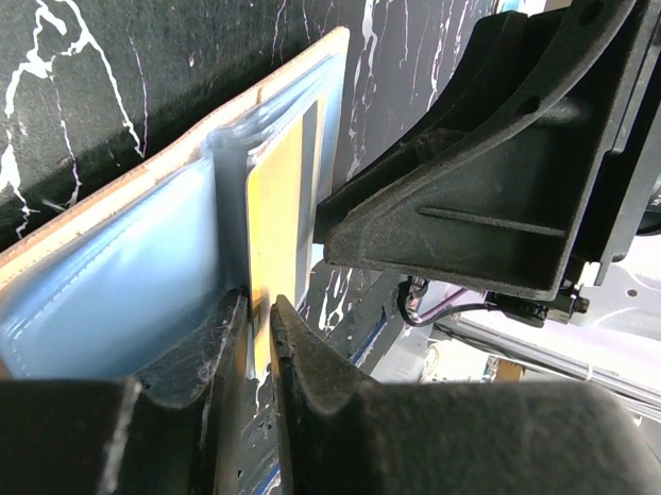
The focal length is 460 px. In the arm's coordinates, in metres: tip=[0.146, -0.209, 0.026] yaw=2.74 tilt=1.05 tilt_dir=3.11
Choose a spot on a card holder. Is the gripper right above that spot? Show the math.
Card holder: pixel (108, 272)
Going straight down, the gripper lands at: (256, 299)
Gap right in the image ≈ -0.048 m
Gap up in the image ≈ 0.037 m
Image right, in the arm's axes = (cos(yaw), sin(yaw)) = (cos(2.74), sin(2.74)) = (-0.920, 0.391)
Image up, in the arm's axes = (-sin(yaw), cos(yaw)) = (-0.391, -0.920)
Move = gap right · image right + gap up · image up = -0.048 · (-0.920, 0.391) + 0.037 · (-0.391, -0.920) = (0.030, -0.053) m
Goal = tip + move = (0.146, -0.209) + (0.030, -0.053) = (0.176, -0.262) m
Distance to move = √(0.030² + (-0.053)²) = 0.061 m
Lined up (within 0.02 m)? 0.061 ≥ 0.02, so no
